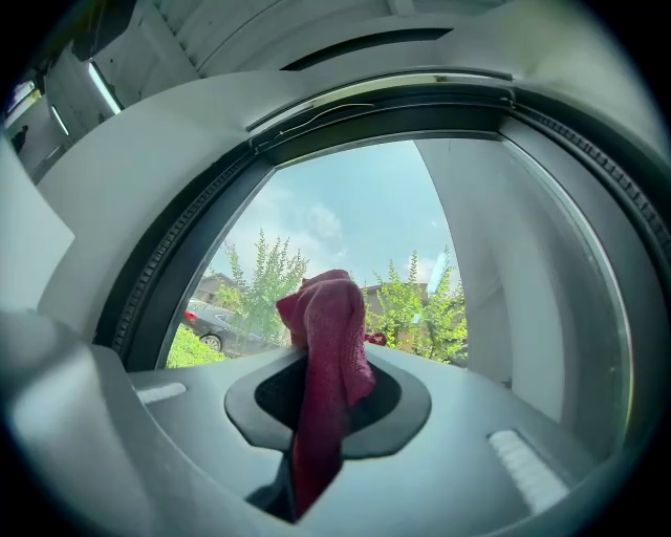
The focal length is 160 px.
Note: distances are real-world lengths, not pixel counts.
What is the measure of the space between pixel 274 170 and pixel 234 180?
16.7cm

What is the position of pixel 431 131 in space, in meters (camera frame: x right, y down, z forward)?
(0.234, -0.326, 0.281)

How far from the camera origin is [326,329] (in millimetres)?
83

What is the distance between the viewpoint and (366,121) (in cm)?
28.5

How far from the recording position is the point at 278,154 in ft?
1.327

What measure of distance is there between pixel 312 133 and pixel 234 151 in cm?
23.1

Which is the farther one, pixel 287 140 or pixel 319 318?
pixel 287 140

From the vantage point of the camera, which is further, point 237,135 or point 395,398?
point 237,135

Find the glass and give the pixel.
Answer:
[355, 219]

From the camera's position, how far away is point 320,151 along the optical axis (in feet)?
1.302

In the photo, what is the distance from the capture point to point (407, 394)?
0.048 m

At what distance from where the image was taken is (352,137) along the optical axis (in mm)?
341

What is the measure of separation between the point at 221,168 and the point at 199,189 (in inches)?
3.50

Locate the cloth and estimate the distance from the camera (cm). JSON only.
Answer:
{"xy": [329, 346], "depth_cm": 7.9}

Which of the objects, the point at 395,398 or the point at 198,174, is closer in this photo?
the point at 395,398

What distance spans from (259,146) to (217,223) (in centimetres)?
26.6

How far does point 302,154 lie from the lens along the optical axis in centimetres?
40.8

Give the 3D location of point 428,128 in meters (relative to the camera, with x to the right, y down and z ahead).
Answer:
(0.223, -0.328, 0.276)

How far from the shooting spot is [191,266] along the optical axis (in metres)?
0.253
